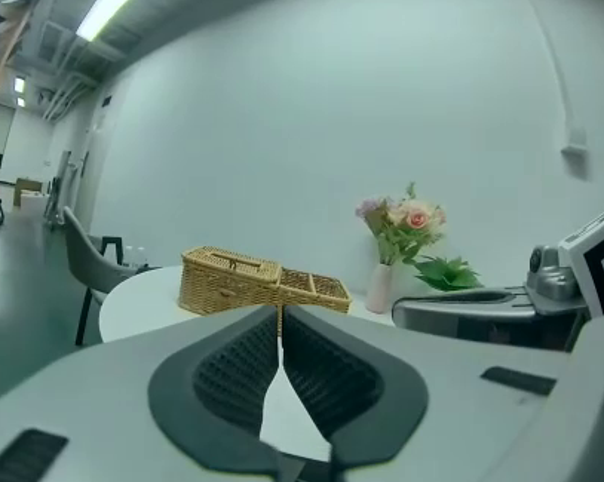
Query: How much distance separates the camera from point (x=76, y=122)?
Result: It's about 244.5 centimeters away.
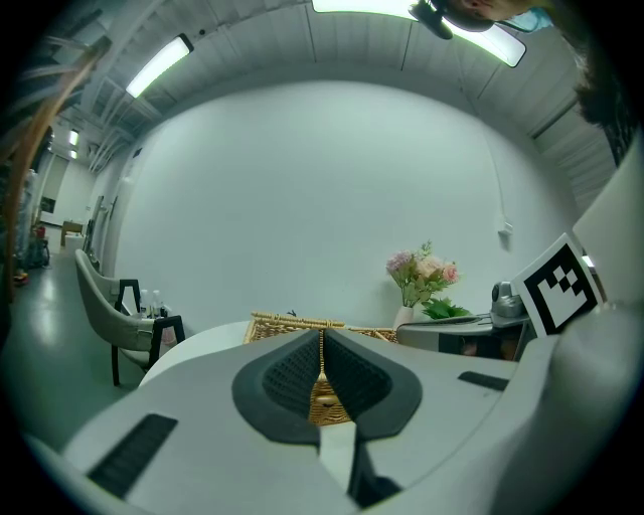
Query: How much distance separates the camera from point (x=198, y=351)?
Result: It's about 21.2 centimeters away.
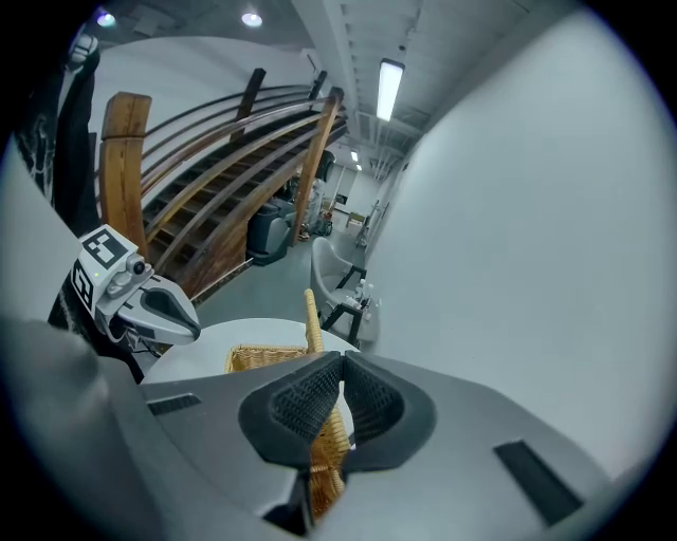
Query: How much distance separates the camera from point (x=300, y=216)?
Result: It's about 233.1 centimeters away.
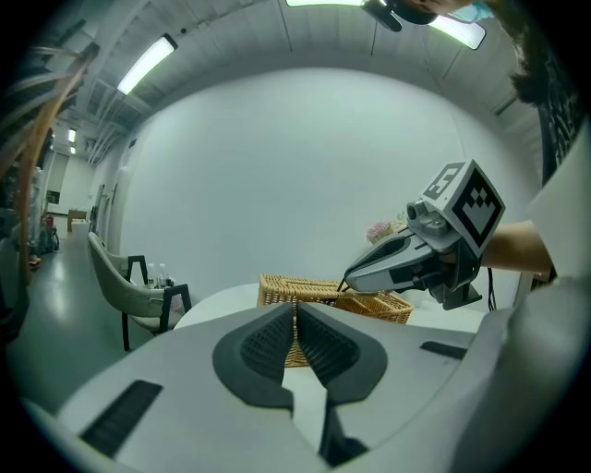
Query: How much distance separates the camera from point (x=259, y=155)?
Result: It's about 69.9 centimeters away.
